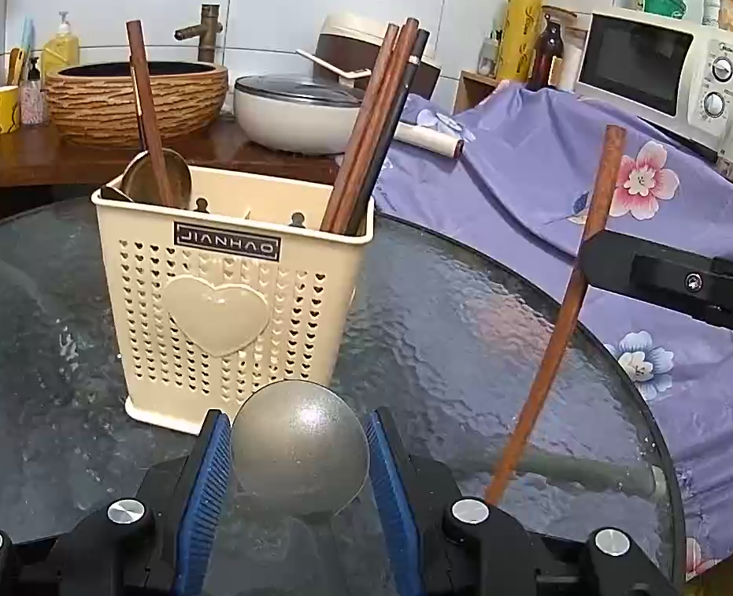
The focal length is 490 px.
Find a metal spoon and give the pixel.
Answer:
[300, 445]

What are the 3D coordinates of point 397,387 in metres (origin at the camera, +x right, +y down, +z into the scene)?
(0.025, 0.070, 0.379)

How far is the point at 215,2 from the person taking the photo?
3.313ft

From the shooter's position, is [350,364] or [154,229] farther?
[350,364]

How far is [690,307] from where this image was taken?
119 mm

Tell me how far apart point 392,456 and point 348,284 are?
13.8 cm

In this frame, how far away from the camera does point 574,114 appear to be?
0.950 meters

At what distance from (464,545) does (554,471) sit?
295mm

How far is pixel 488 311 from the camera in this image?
517mm

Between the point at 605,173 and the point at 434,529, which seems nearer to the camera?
the point at 434,529

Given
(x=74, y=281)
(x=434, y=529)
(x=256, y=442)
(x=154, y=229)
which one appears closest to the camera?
(x=434, y=529)

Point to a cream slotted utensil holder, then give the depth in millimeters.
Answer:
(231,287), 232 millimeters

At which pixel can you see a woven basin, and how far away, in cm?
[187, 102], 78.4 cm

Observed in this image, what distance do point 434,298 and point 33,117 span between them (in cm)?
99.8

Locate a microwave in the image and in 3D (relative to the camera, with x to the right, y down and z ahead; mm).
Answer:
(672,66), at (652, -465, 768)

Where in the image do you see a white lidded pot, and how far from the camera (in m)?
(302, 113), 0.816 m

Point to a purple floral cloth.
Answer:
[708,219]

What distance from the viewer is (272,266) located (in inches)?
8.89

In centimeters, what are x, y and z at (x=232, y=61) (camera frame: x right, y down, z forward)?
(-33.0, -61.5, 110.8)

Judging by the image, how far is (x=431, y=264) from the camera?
23.07 inches

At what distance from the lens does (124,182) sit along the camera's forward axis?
235mm

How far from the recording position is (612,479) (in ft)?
1.076

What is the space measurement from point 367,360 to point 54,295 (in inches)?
11.67
